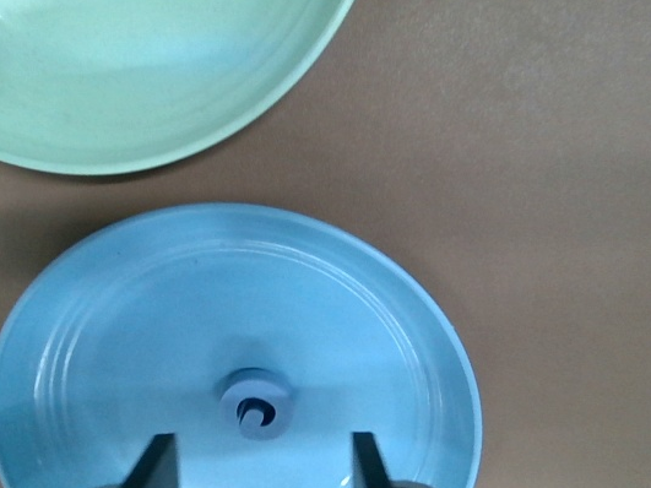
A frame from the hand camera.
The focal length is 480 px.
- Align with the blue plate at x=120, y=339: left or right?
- Should be left.
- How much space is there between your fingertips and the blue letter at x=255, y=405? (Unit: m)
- Around 0.033 meters to the blue letter at x=255, y=405.
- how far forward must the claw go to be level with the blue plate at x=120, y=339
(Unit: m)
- 0.033 meters or so.
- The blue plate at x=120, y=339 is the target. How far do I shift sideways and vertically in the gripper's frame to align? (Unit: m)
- It's 0.060 meters to the left and 0.032 meters up in the gripper's frame.
